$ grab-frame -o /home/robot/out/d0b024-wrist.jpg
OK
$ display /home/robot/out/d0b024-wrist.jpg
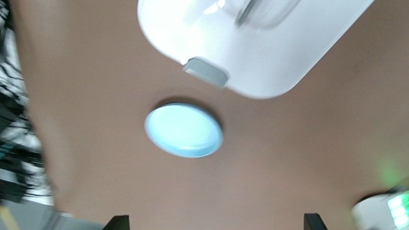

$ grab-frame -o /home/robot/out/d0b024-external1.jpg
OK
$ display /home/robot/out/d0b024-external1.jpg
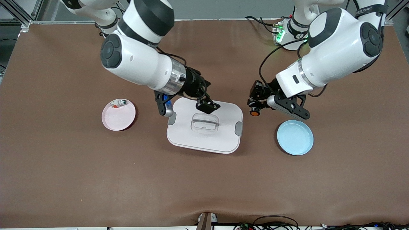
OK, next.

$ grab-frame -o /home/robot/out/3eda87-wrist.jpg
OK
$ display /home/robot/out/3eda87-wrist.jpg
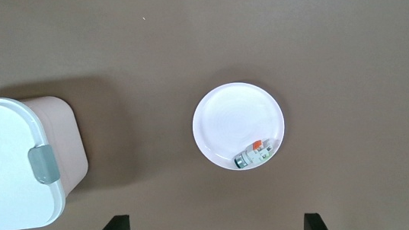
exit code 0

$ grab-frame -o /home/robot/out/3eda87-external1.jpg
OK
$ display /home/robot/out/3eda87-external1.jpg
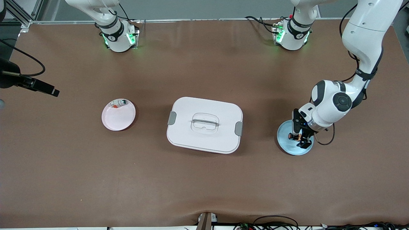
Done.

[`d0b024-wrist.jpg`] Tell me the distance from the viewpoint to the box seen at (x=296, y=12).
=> 0.354 meters
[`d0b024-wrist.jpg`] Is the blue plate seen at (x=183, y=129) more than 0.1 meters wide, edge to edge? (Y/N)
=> Y
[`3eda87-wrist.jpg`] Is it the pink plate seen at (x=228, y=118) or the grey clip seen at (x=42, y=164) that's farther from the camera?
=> The pink plate
